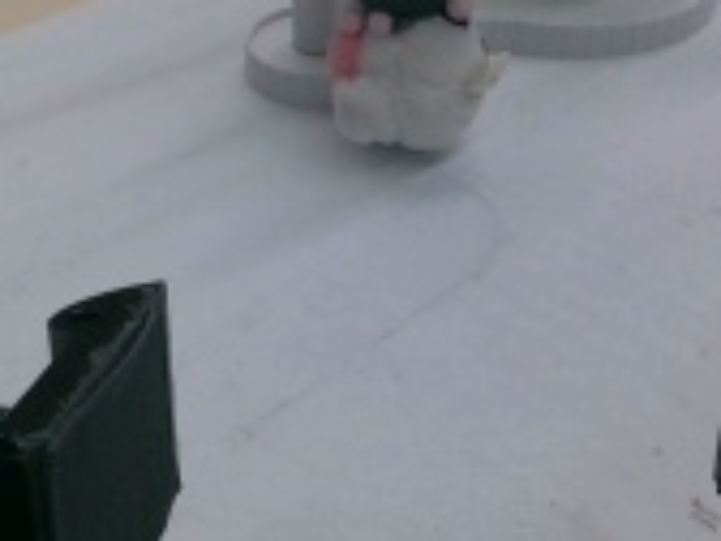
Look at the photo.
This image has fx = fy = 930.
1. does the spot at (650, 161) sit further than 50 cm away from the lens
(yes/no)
no
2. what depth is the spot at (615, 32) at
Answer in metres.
about 0.395 m
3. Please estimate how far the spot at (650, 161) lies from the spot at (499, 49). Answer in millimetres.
about 89 mm
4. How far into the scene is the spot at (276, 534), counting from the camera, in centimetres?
about 22.9 cm
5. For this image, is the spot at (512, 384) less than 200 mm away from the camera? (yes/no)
no
